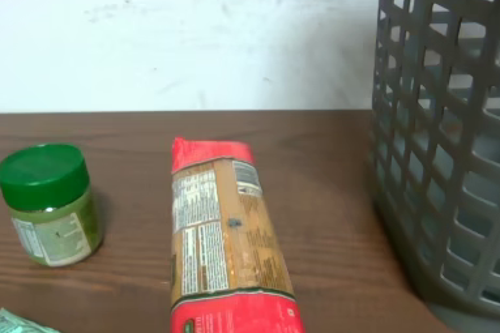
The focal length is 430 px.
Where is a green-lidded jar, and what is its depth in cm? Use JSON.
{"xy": [41, 174], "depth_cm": 31.6}
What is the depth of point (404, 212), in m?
0.32
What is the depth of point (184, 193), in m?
0.39
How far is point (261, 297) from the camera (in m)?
0.28
